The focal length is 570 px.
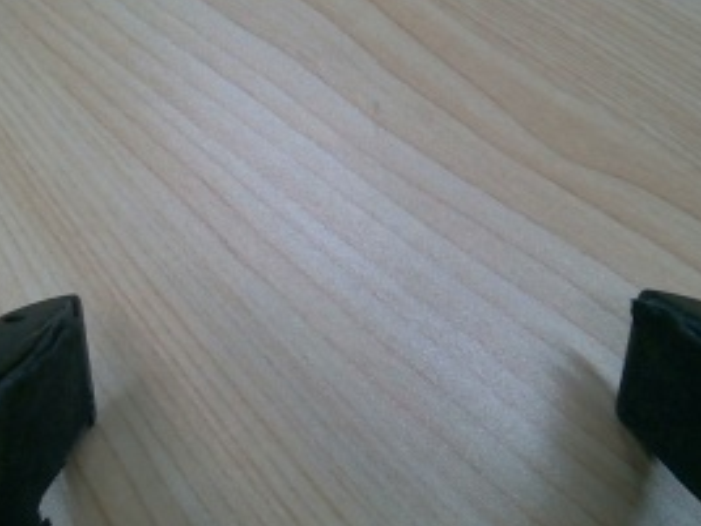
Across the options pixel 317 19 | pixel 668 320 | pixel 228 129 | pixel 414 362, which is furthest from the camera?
pixel 317 19

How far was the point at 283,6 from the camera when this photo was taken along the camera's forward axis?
0.147 metres

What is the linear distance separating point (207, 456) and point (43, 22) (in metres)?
0.117

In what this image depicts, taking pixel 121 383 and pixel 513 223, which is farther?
pixel 513 223

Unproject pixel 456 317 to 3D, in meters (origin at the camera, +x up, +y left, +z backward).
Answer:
(-0.010, -0.020, -0.108)

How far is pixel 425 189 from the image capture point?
0.122 meters

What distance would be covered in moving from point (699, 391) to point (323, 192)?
0.073 m

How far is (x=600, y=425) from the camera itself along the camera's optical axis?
10.1 centimetres

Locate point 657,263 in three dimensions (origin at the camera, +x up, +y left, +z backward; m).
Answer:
(0.000, -0.061, -0.118)

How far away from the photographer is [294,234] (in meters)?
0.114

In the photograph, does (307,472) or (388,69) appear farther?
(388,69)

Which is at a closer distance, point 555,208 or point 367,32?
point 555,208

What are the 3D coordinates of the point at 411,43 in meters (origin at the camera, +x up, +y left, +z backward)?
(0.054, -0.015, -0.144)

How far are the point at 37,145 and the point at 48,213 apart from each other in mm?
19

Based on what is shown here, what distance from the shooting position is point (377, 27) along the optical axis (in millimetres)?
146

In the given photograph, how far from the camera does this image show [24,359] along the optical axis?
2.46 inches

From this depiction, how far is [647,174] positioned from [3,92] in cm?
14.6

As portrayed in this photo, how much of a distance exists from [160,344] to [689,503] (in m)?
0.093

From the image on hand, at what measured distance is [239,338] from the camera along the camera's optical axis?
102 millimetres

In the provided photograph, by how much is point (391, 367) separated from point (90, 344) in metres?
0.055

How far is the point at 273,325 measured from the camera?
0.104 m

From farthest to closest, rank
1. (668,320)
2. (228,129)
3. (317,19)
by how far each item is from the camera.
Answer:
(317,19), (228,129), (668,320)

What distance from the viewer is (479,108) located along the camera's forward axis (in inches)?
5.29
